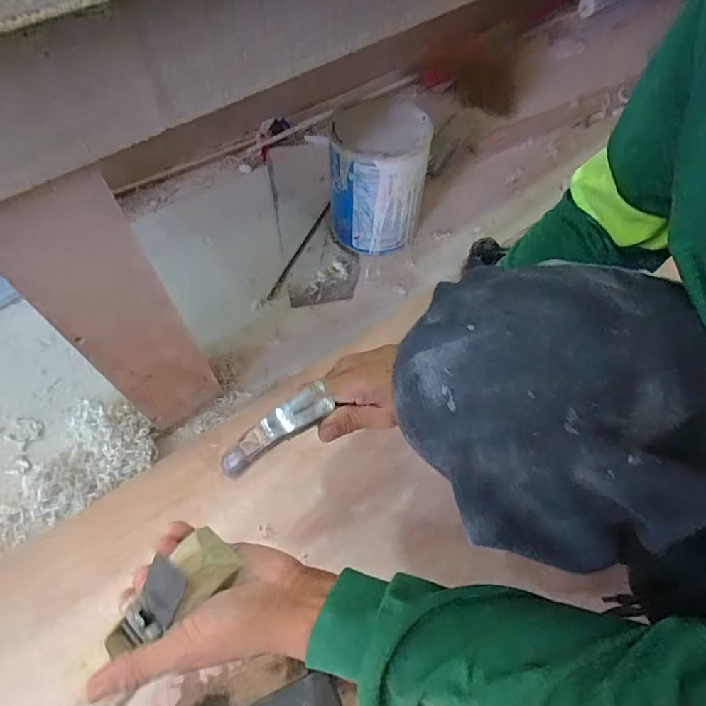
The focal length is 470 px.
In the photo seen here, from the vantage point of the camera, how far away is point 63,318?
0.422m

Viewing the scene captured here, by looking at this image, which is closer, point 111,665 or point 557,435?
point 557,435

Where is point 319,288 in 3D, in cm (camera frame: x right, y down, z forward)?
(-6.0, -11.5, 82.2)

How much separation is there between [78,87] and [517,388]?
299 millimetres

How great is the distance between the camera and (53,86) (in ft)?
0.872

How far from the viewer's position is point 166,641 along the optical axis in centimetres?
32.7

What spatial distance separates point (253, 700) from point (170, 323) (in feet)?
1.343

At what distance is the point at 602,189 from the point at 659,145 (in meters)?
0.055

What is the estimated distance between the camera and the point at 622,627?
29.9 centimetres

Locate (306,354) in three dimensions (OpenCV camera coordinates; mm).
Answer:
(-75, 3, 750)

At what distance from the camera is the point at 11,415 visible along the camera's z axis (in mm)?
698

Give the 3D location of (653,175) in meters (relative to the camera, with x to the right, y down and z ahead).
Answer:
(0.247, -0.147, 0.384)

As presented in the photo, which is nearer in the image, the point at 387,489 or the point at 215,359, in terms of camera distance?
the point at 387,489

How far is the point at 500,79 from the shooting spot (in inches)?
49.69

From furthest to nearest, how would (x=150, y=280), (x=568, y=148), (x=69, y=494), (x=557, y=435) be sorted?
(x=568, y=148) > (x=69, y=494) > (x=150, y=280) > (x=557, y=435)

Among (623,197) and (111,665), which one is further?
(623,197)

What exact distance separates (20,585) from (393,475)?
0.473 metres

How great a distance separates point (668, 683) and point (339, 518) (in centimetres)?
40.0

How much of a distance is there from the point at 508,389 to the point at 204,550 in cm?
27.8

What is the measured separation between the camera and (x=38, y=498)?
0.602m

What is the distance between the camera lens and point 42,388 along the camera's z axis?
2.368ft

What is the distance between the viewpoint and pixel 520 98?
1307 millimetres

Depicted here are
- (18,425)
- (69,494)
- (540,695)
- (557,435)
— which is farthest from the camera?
(18,425)
